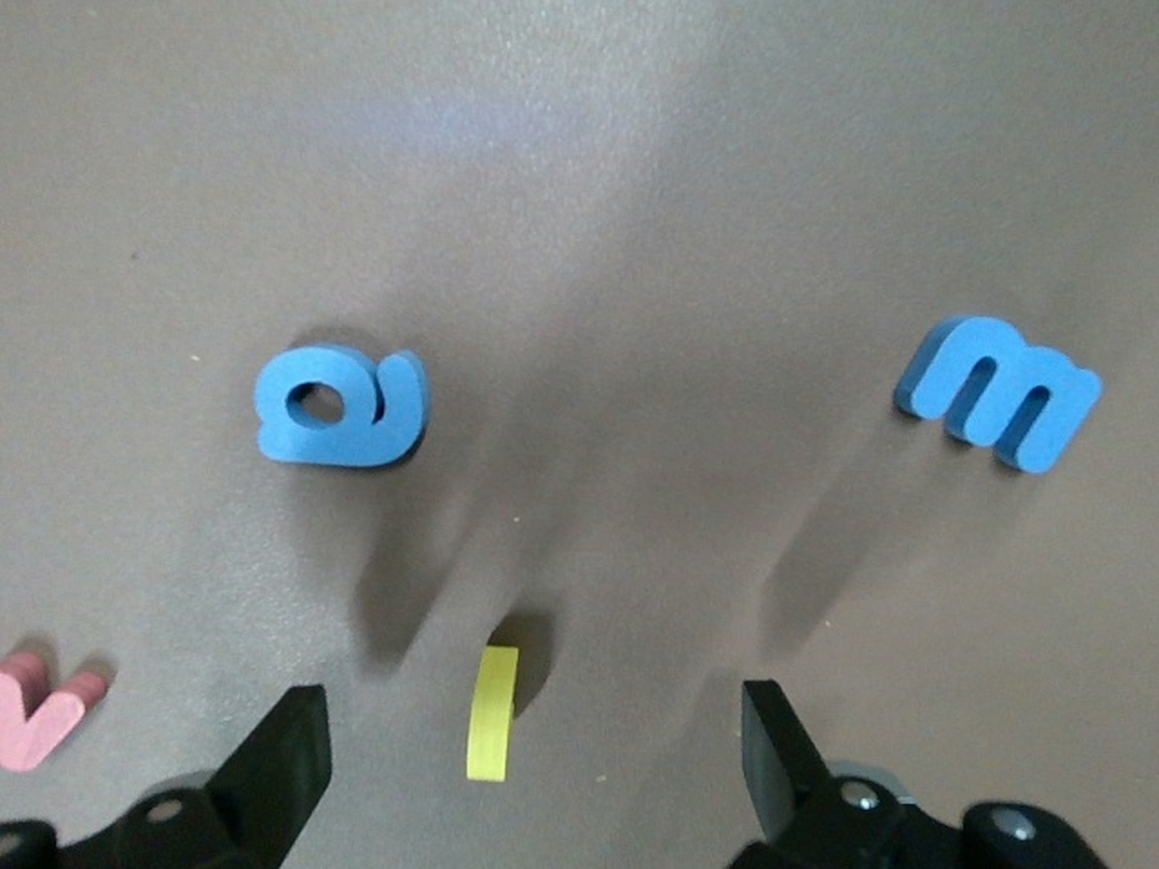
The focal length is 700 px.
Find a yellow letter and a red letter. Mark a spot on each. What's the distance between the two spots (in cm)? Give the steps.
Yellow letter: at (491, 710), depth ≈ 14.1 cm
Red letter: at (38, 710), depth ≈ 15.3 cm
Offset across the image ≈ 10.2 cm
Depth offset = 15.3 - 14.1 = 1.2 cm
Straight-line distance = √(offset across the image² + depth offset²) = √(10.2² + 1.2²) = 10.3 cm
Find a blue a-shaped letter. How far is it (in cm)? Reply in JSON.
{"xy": [339, 406], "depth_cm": 14.4}
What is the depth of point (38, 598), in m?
0.154
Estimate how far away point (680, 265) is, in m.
0.141
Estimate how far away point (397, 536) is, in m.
0.154
